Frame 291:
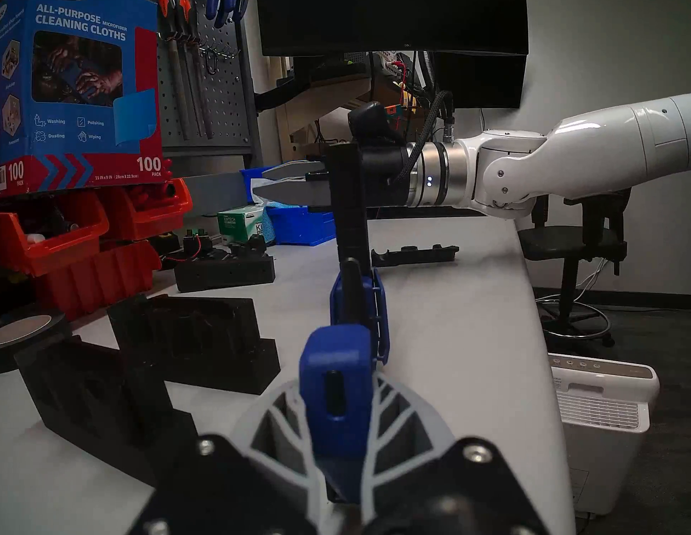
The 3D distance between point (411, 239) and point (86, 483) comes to 58.1 cm.
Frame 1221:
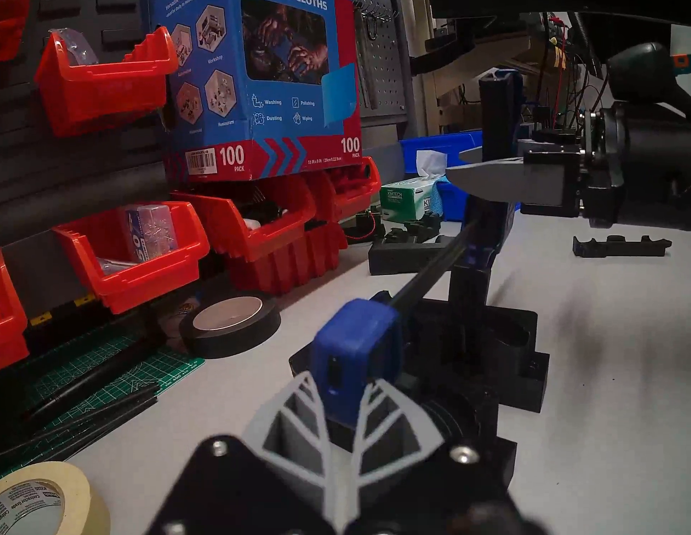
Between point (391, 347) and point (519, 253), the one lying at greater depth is point (519, 253).
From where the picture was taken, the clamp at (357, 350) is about 11.0 cm away.
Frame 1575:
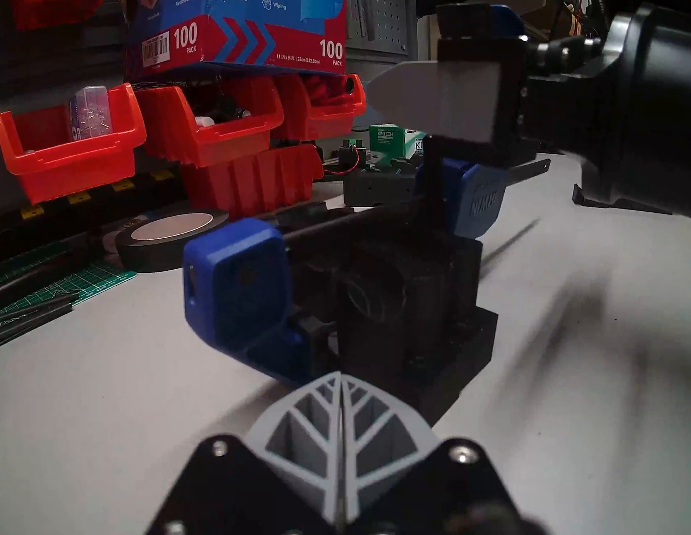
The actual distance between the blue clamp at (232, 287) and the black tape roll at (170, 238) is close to 22.5 cm.
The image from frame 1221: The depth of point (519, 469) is 17.5 cm.
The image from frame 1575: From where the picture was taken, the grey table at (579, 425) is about 12.1 cm away.
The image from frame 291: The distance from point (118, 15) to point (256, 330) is 40.5 cm.
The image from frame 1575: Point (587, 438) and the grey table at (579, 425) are 0.7 cm apart.
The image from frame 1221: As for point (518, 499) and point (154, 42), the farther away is point (154, 42).
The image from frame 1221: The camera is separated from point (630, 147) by 17.5 cm.
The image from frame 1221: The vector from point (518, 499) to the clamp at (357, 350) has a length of 13.4 cm.
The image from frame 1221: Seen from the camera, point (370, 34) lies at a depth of 72.2 cm.
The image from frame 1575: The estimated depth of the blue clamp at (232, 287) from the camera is 10.4 cm.
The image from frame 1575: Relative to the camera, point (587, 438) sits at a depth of 11.5 cm.
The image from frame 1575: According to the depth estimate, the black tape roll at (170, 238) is 29.2 cm from the camera.
